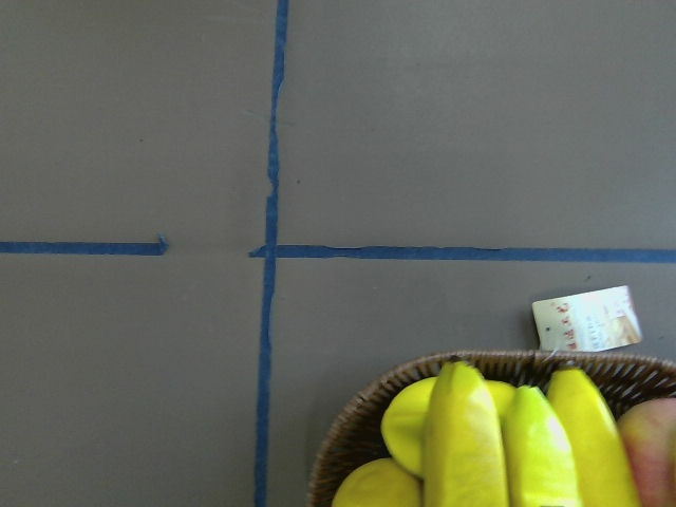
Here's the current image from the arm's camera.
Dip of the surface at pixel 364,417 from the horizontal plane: 44°
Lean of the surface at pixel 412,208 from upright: 90°
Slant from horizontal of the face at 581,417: 28°
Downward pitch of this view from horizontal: 80°
